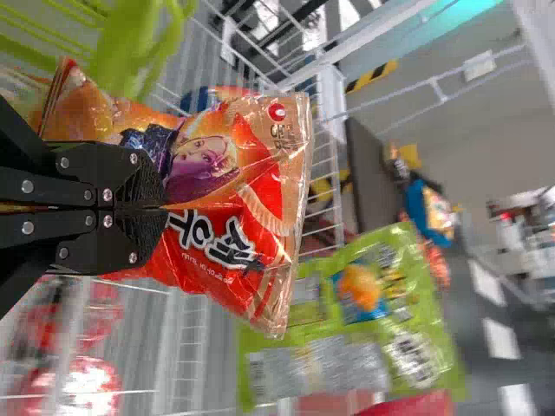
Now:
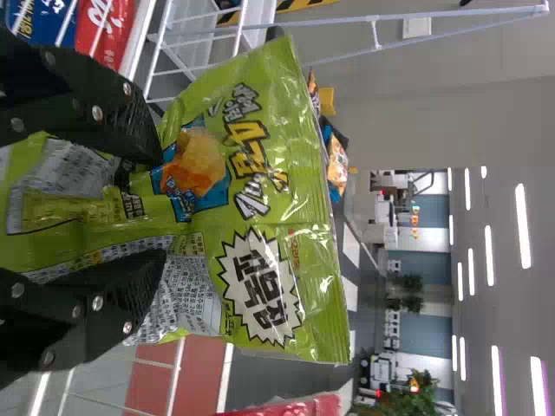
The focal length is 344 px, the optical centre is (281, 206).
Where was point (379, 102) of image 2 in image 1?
[462, 144]
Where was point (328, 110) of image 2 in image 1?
[415, 165]
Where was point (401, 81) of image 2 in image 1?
[478, 120]
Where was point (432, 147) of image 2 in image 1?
[537, 167]
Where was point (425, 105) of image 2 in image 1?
[511, 133]
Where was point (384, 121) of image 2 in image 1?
[474, 158]
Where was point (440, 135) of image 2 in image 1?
[541, 154]
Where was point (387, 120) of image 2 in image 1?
[476, 156]
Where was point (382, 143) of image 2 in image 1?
[480, 177]
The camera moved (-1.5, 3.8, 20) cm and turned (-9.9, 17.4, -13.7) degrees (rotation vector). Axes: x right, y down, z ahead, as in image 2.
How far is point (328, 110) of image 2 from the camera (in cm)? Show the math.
Same point in image 1: (415, 165)
Lens distortion: small
With the camera's turn undone = (415, 165) rotated by (9.9, -17.4, 13.7) degrees = (320, 128)
Disparity in y = 128 − 110 = 18 px
Pixels from centre = 128 − 206 = -78 px
Depth = (focal length × move down − pixels from centre × move ahead) ÷ disparity = (344 × 3.8 − (-78) × 20) ÷ 18 = (1307.2 − (-1560)) ÷ 18 = 2867.2 ÷ 18 = 159.3 cm
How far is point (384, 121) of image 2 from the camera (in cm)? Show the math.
Same point in image 1: (474, 158)
Lens distortion: small
With the camera's turn undone = (474, 158) rotated by (9.9, -17.4, 13.7) degrees = (369, 137)
Disparity in y = 137 − 121 = 16 px
Pixels from centre = 137 − 206 = -69 px
Depth = (focal length × move down − pixels from centre × move ahead) ÷ disparity = (344 × 3.8 − (-69) × 20) ÷ 16 = (1307.2 − (-1380)) ÷ 16 = 2687.2 ÷ 16 = 167.9 cm
